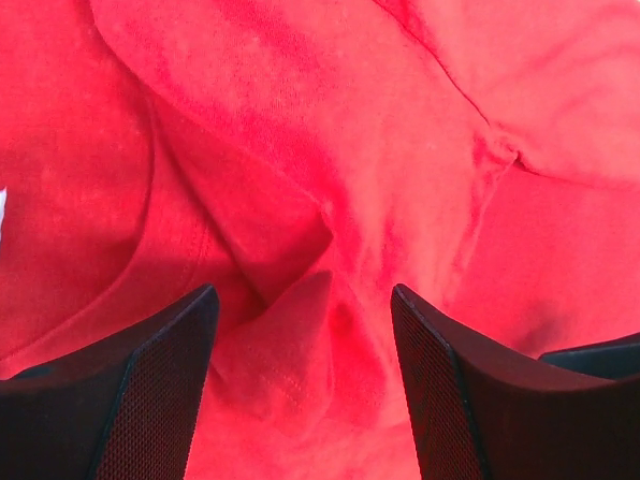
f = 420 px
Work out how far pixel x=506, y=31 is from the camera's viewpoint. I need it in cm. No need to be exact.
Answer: That's 20 centimeters.
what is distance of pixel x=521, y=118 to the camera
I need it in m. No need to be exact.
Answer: Maybe 0.22 meters.
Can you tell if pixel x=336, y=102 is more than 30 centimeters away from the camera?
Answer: No
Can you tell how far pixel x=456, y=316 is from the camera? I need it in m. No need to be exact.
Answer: The camera is 0.24 meters from pixel x=456, y=316.
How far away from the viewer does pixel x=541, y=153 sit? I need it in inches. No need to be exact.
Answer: 9 inches or so.
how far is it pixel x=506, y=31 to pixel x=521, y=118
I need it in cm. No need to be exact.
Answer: About 4 centimeters.
